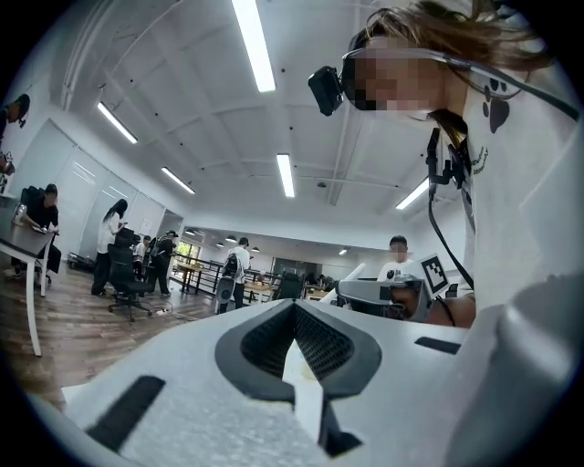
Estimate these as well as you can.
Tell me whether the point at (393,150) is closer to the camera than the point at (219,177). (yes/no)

yes

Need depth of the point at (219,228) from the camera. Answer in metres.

4.44m

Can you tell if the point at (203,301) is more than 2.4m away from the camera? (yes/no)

yes

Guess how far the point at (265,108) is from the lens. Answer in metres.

2.04m

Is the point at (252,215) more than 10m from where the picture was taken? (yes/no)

no

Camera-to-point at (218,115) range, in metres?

2.18m

